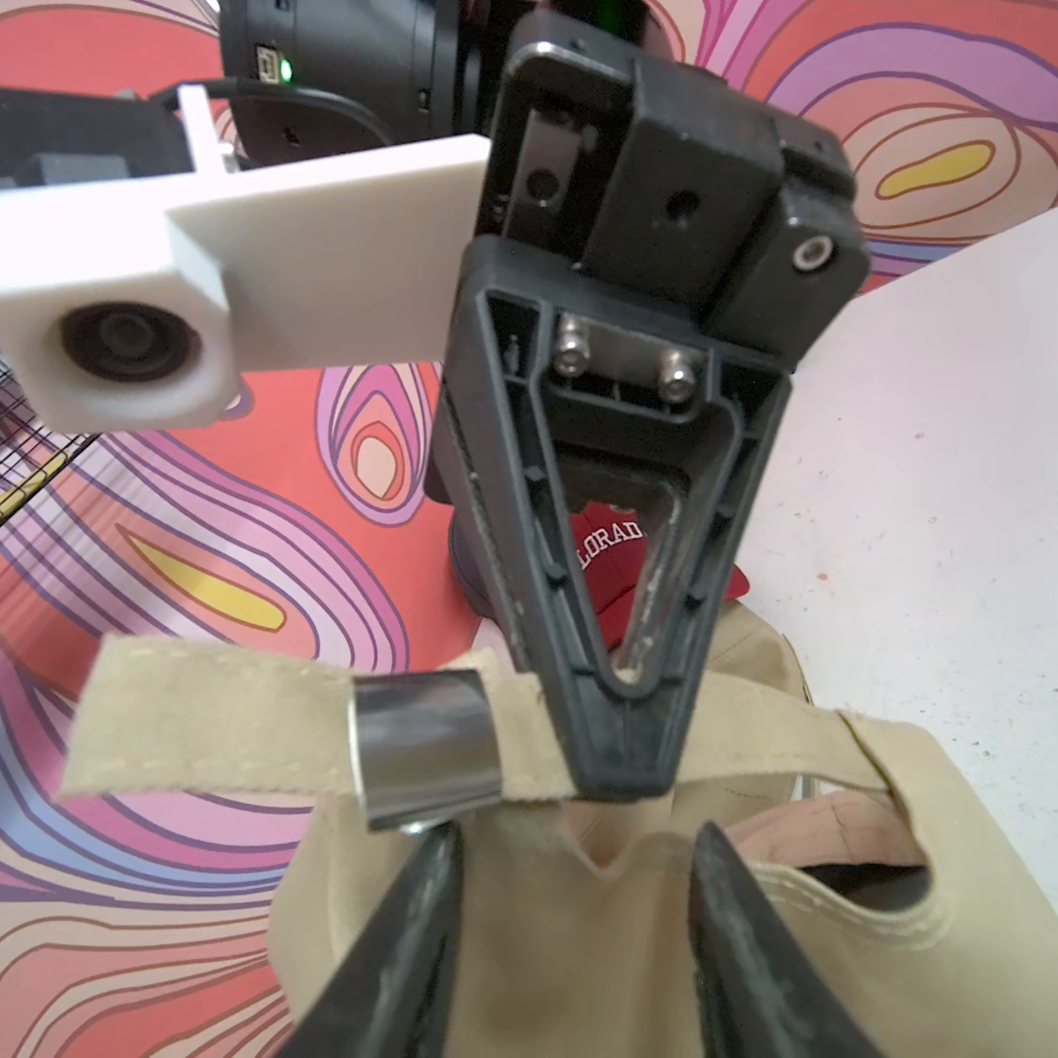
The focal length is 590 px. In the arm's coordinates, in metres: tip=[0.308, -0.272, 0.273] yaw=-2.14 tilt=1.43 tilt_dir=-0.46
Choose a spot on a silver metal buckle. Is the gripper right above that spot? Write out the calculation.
Silver metal buckle: pixel (428, 747)
Spot straight below the gripper: (568, 855)
Error right in the image ≈ 0.002 m
Error up in the image ≈ 0.000 m
Image right, in the arm's axes = (cos(yaw), sin(yaw)) = (cos(-2.14), sin(-2.14)) = (-0.539, -0.842)
Image up, in the arm's axes = (-sin(yaw), cos(yaw)) = (0.842, -0.539)
Move = error right × image right + error up × image up = 0.002 × (-0.539, -0.842) + 0.000 × (0.842, -0.539) = (-0.001, -0.002) m
Goal = tip + move = (0.308, -0.272) + (-0.001, -0.002) = (0.307, -0.274) m
Length of the move = √((-0.001)² + (-0.002)²) = 0.002 m
Lined up (within 0.02 m)? 0.002 < 0.02, so yes
